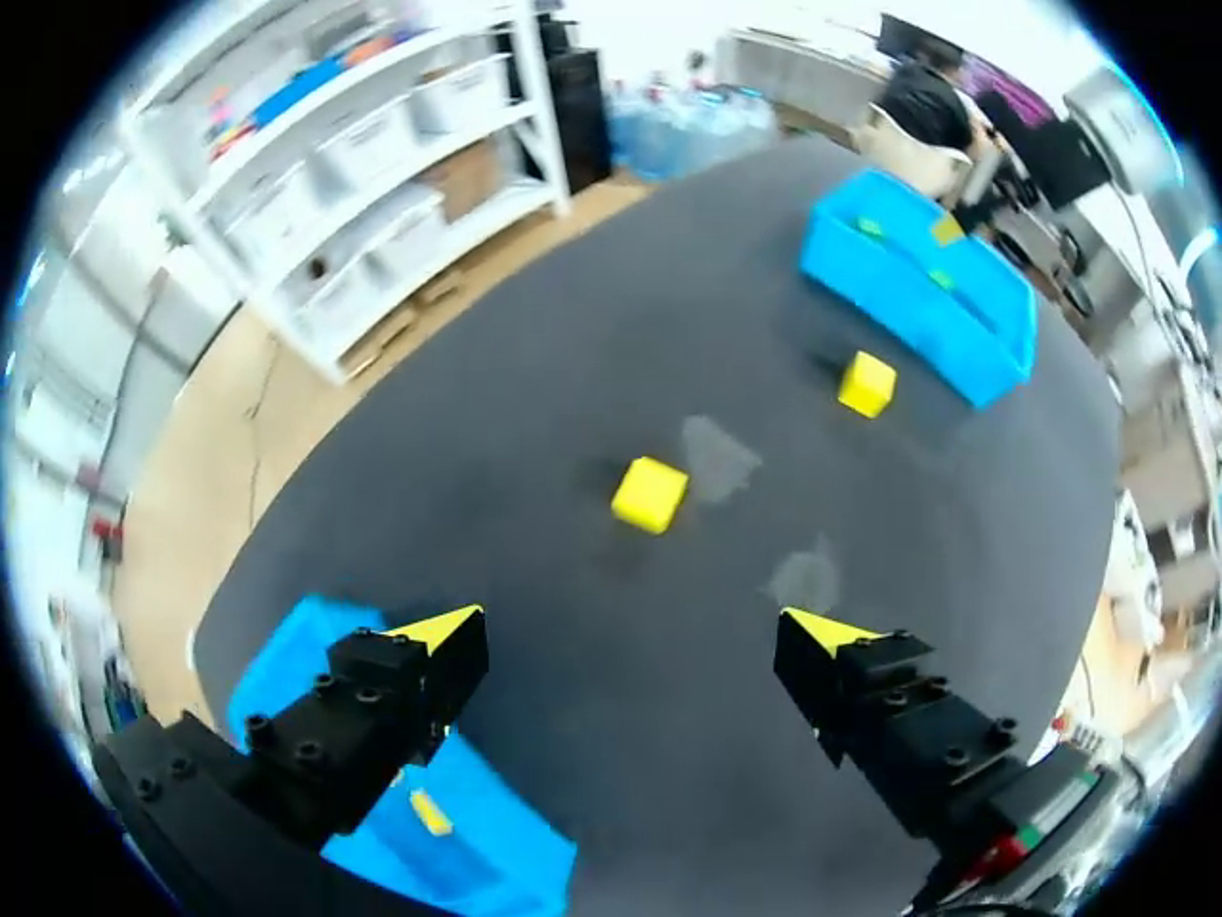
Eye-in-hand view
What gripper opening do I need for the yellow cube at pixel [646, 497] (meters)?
Approx. 0.033 m.
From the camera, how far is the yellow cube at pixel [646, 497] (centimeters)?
Approx. 22.3 cm.
